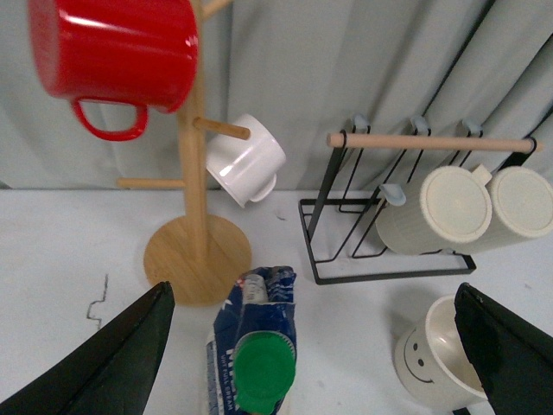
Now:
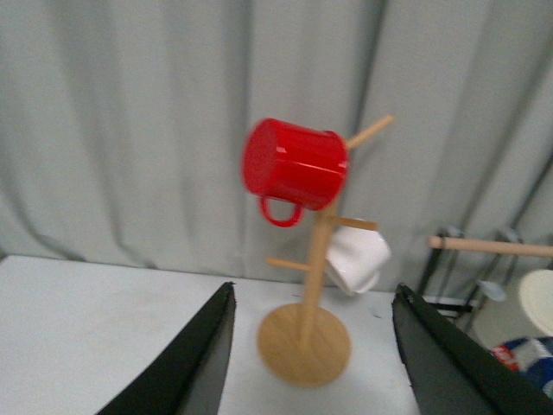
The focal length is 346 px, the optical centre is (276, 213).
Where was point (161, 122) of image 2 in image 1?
out of view
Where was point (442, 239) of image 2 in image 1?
[344, 136]
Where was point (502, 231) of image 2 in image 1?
[412, 119]
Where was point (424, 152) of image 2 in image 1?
[324, 20]
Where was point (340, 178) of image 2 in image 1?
[192, 64]
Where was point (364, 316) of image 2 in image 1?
[267, 219]
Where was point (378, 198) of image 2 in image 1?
[270, 85]
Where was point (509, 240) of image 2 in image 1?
[417, 131]
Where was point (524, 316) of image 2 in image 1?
[422, 218]
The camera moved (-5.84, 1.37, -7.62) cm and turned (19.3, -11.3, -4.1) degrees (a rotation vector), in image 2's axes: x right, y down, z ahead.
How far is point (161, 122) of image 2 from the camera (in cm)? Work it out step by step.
In image 1: out of view, so can't triangulate
Estimated depth ≈ 39.1 cm
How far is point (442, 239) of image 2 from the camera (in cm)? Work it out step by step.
In image 1: (344, 136)
Lens distortion: small
Without the rotation = (344, 136) rotated by (-19.3, 11.3, 4.1) degrees = (419, 261)
Disparity in x = 419 - 442 = -23 px
Pixels from centre = 419 - 276 = 143 px
Depth = (focal length · move right - pixels from centre · move ahead) / disparity = (346 · (-5.84) - 143 · (-7.62)) / (-23) = (-2020.64 - (-1089.66)) / (-23) = -930.98 / (-23) = 40.5 cm
